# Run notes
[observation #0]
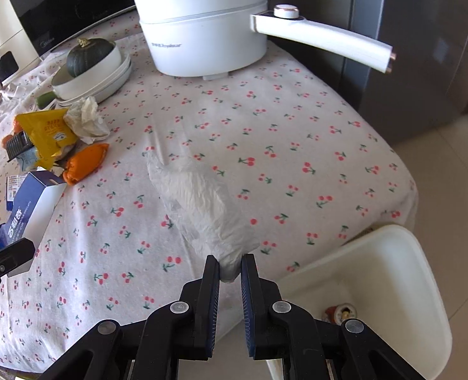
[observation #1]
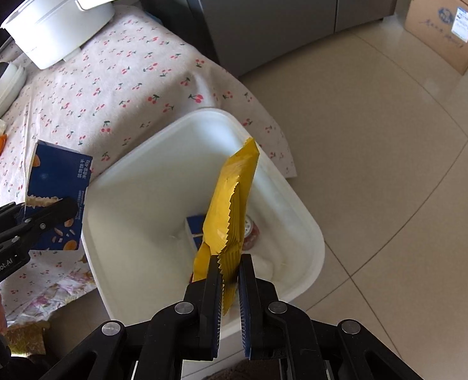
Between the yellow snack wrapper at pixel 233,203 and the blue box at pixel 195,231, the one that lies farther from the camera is the blue box.
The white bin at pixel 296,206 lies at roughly 17.7 cm from the camera.
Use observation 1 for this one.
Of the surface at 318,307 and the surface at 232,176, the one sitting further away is the surface at 318,307.
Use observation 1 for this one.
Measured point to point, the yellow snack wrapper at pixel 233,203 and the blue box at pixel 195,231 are 27.5 cm apart.
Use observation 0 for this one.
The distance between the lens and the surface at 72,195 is 24.3 cm.
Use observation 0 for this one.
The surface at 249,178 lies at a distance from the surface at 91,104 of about 24.6 cm.
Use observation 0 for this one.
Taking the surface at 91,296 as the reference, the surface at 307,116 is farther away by 10.8 cm.
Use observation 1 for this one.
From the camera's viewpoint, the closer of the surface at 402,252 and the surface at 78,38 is the surface at 78,38.
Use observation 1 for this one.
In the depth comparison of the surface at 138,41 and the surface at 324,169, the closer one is the surface at 138,41.
